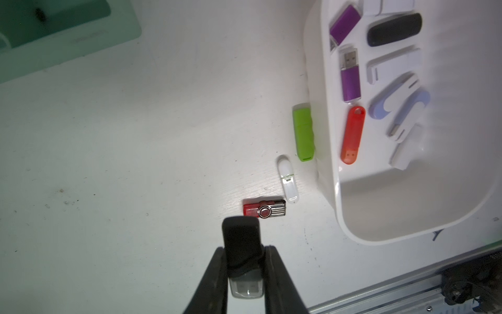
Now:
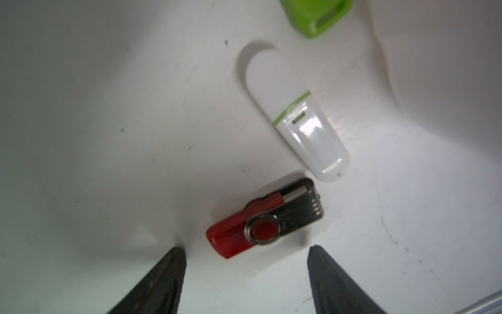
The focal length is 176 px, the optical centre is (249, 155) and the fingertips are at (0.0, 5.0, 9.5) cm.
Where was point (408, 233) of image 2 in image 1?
[312, 240]
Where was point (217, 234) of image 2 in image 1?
[246, 207]
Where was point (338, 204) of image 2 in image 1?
[291, 214]
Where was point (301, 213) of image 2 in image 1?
[278, 211]
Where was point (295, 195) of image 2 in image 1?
[278, 204]
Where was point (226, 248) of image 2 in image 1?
[247, 213]
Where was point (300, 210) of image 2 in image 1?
[278, 209]
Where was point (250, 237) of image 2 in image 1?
[259, 213]
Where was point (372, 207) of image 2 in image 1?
[302, 221]
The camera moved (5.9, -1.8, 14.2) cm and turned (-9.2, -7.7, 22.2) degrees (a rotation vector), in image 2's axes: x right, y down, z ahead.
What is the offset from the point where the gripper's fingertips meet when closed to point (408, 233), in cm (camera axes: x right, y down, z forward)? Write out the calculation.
Match in image 1: (312, 240)
Lens distortion: small, but non-square pixels can throw off triangulation
Depth ~ 10.3 cm
Right of the camera ~ 9.3 cm
Down from the camera ~ 4.3 cm
Offset = (right, down, depth) - fingertips = (9.3, 4.3, 10.3) - (0.0, 5.0, 9.5) = (9.3, -0.7, 0.8) cm
Between the fingers? no
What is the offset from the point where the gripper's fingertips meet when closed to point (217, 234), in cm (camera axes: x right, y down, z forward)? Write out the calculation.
Match in image 1: (246, 207)
Lens distortion: small
With the camera's turn undone = (246, 207) rotated by (9.2, 7.7, -22.2) degrees = (283, 171)
Shift in x = 283 - 217 = 66 px
Pixels from centre = 283 - 249 = 34 px
Depth = (focal length * move right - pixels from centre * move ahead) / shift = (176 * 5.9 - 34 * 14.2) / 66 = (1038.4 - 482.8) / 66 = 555.6 / 66 = 8.4 cm
Right of the camera ~ -1.5 cm
Down from the camera ~ 3.6 cm
Offset = (right, down, depth) - fingertips = (-1.5, 3.6, 8.4) - (0.0, 5.0, 9.5) = (-1.5, -1.4, -1.1) cm
Between the fingers? no
